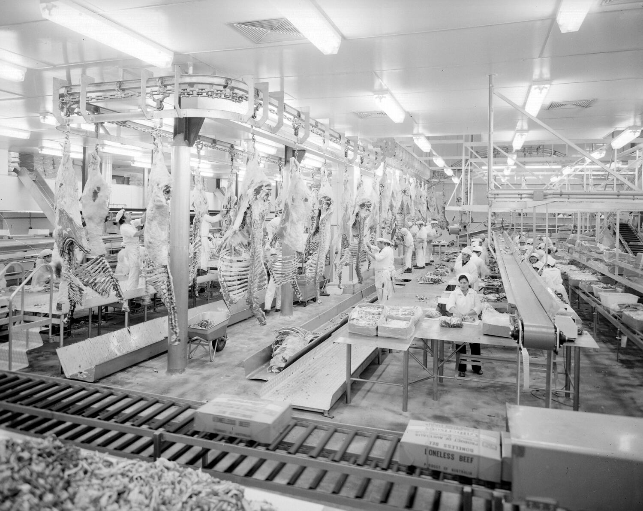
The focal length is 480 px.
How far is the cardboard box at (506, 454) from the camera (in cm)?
217.2
